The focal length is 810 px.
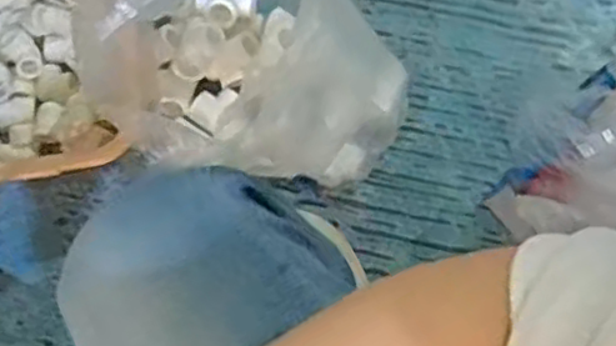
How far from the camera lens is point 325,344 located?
274 mm

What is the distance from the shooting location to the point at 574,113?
720 millimetres

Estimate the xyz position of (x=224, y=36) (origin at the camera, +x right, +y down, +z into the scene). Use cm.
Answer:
(-9.0, -14.7, 85.9)

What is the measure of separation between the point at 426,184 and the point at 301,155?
136mm

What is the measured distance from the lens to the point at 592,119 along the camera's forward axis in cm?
72.1

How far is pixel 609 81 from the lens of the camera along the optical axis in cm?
76.4

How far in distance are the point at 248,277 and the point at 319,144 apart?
46.7cm

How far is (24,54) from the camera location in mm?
865

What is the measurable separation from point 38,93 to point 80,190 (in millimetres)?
122

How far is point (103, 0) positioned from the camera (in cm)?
63.9

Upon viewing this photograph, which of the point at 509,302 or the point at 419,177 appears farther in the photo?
the point at 419,177

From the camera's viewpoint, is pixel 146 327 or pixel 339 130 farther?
pixel 339 130

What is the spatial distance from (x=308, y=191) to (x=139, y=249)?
1.621ft

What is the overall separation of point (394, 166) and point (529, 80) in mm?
180

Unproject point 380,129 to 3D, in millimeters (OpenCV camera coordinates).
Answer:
(75, -46, 850)

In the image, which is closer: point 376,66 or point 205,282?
point 205,282

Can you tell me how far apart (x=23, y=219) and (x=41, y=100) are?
0.133 metres

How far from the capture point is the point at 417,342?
0.278m

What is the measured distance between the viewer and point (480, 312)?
28.5 cm

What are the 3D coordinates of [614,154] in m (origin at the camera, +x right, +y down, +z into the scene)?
(0.244, -0.016, 0.672)

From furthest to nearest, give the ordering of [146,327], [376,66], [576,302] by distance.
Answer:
1. [376,66]
2. [146,327]
3. [576,302]

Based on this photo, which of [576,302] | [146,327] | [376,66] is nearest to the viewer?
[576,302]

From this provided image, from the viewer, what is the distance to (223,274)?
0.384 m
